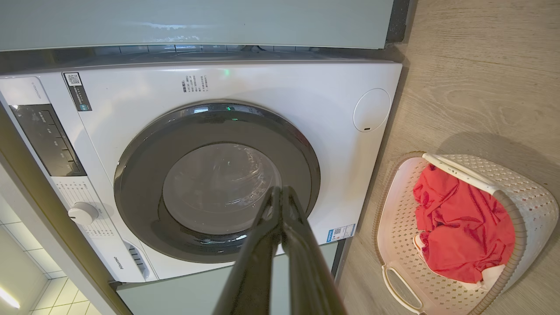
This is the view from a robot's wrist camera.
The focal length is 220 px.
breadth of the white knob ... 5.6cm
the white washing machine range from camera ... 41.1cm
the white handle distance from viewpoint ... 45.7cm
closer to viewer the white knob vs the dark control panel ... the dark control panel
